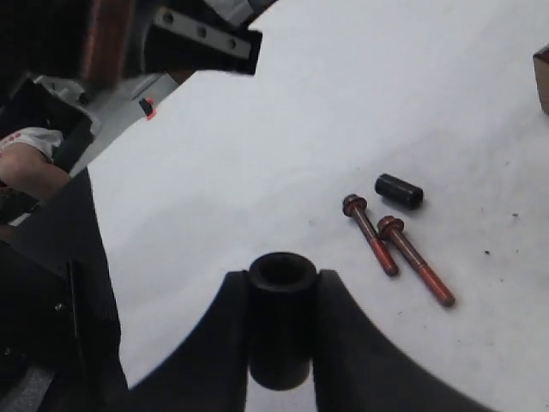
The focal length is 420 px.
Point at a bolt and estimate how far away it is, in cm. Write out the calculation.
Location: (355, 205)
Endpoints: (347, 196), (398, 269)
Size in pixels = sqrt((398 - 347)**2 + (269 - 196)**2) = 89 px
True size ~ 7.0 cm
Depth = focal length * true size / size in pixels = 420 * 7.0 / 89 = 33.0 cm
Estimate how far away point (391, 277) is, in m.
0.295
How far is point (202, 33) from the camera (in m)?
0.168
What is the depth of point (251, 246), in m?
0.382
